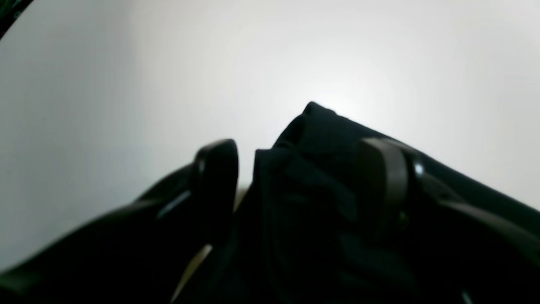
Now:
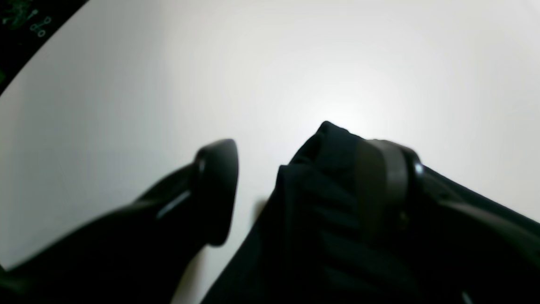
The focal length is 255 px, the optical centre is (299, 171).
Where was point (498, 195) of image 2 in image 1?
[495, 182]
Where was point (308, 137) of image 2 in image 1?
[291, 120]
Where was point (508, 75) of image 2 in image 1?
[507, 56]
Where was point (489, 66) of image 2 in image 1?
[488, 45]
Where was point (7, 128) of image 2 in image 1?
out of view
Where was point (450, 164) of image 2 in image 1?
[445, 149]
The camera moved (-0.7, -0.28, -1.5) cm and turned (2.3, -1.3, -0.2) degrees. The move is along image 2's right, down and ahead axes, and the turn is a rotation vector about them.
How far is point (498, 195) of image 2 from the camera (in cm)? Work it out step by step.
Same point in image 1: (495, 182)
Lens distortion: small
Corrected for the turn = (495, 182) rotated by (-2.3, 1.3, 0.2) degrees = (505, 193)
Disparity in x = 505 - 498 = 7 px, too small to triangulate
Estimated depth: about 20.3 cm
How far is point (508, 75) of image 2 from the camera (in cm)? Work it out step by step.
Same point in image 1: (507, 56)
Lens distortion: small
Corrected for the turn = (507, 56) rotated by (-2.3, 1.3, 0.2) degrees = (513, 67)
Disparity in y = 67 - 75 = -8 px, too small to triangulate
Estimated depth: about 24.3 cm
